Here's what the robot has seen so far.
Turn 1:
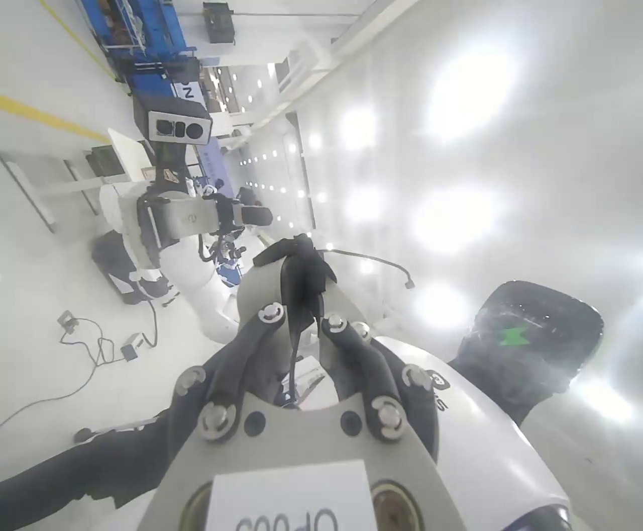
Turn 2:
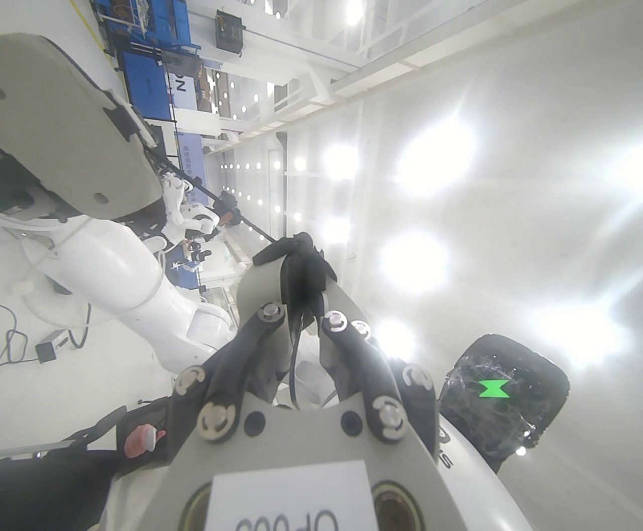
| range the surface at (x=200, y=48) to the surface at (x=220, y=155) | 2.8 m |
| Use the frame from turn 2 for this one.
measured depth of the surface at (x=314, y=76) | 5.4 m |
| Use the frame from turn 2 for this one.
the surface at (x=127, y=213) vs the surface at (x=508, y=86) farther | the surface at (x=508, y=86) |
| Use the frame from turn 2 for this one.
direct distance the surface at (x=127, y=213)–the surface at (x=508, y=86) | 5.4 m |
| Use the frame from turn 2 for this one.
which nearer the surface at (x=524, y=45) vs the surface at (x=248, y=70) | the surface at (x=524, y=45) |
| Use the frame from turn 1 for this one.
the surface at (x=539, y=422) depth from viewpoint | 3.5 m |
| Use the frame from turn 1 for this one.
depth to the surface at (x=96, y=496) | 0.7 m |
